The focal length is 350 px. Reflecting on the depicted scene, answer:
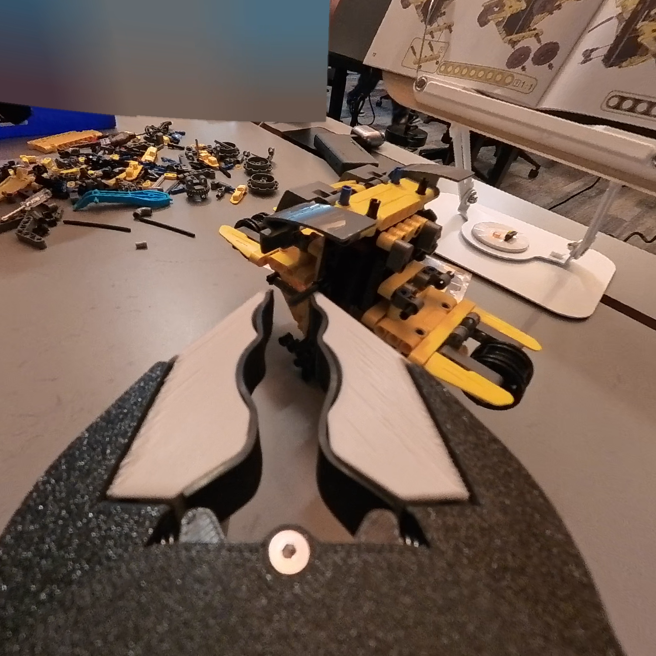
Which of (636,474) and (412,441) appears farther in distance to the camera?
(636,474)

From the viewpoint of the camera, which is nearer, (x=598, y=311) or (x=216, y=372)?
(x=216, y=372)

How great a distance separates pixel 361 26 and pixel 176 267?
31.9cm

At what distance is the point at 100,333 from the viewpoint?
0.239m

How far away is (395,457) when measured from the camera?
7.2cm

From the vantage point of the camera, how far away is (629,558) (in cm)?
19.8

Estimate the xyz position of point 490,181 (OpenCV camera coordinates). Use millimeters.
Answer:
(821, -758, 1910)

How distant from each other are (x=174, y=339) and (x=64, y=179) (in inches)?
11.54

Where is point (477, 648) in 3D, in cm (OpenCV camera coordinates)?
(1.8, 3.9, 4.5)

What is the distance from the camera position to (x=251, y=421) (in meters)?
0.076

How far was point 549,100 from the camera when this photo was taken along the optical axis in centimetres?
27.6

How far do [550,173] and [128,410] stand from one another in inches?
149.16

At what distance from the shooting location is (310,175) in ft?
1.637

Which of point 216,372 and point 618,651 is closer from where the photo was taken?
point 618,651

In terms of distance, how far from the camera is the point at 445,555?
0.057 meters

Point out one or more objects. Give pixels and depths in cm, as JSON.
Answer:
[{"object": "bench", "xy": [14, 340], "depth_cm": 22.1}, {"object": "booklet", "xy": [535, 0], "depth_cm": 27.7}]

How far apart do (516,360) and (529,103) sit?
22.3cm

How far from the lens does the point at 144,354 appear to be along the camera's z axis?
0.233 metres
